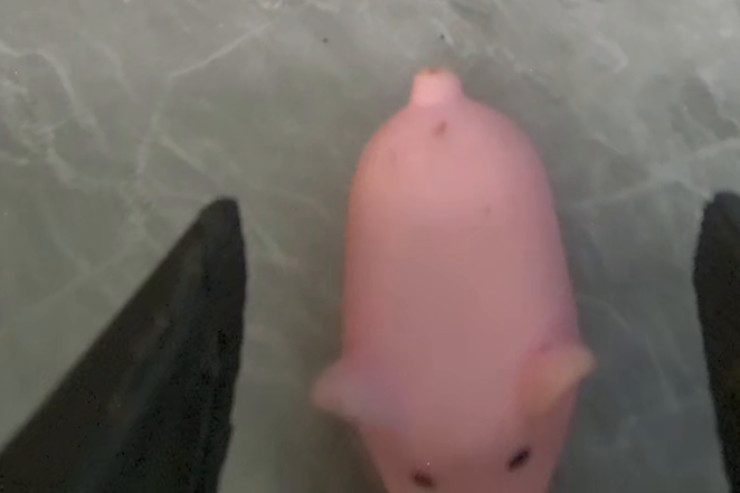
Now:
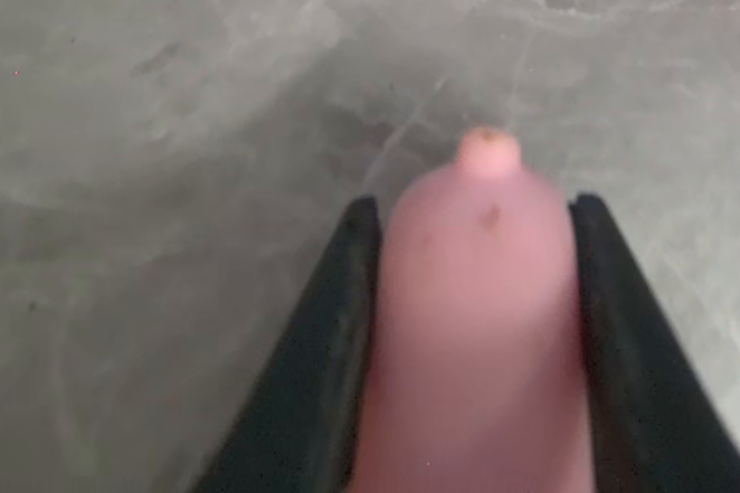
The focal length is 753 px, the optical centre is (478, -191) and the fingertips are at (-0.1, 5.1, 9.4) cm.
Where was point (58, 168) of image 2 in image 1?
out of view
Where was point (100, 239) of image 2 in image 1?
[499, 32]
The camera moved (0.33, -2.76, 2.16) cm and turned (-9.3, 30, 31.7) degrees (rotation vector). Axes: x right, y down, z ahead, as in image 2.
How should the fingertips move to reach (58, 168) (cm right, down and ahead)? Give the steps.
Same point in image 1: out of view, so can't triangulate
Depth by eye ~ 10.5 cm
Right of the camera ~ -5.8 cm
Down from the camera ~ 4.7 cm
Offset = (right, down, depth) - fingertips = (-5.8, 4.7, 10.5) - (-0.1, 5.1, 9.4) = (-5.7, -0.4, 1.1) cm
Between the fingers? no
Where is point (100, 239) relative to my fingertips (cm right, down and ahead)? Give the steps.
Same point in image 1: (499, 32)
Lens distortion: small
Corrected for the turn = (499, 32) rotated by (9.3, -30, -31.7) degrees = (195, -13)
Parallax in y = -13 - 239 = -252 px
Pixels from centre = -13 - (-191) = 178 px
Depth = (focal length * move down - pixels from centre * move ahead) / parallax = (753 * (-2.76) - 178 * 2.16) / (-252) = (-2078.28 - 384.48) / (-252) = -2462.76 / (-252) = 9.8 cm
Right of the camera ~ -4.9 cm
Down from the camera ~ 5.2 cm
Offset = (right, down, depth) - fingertips = (-4.9, 5.2, 9.8) - (-0.1, 5.1, 9.4) = (-4.8, 0.1, 0.4) cm
Between the fingers? maybe
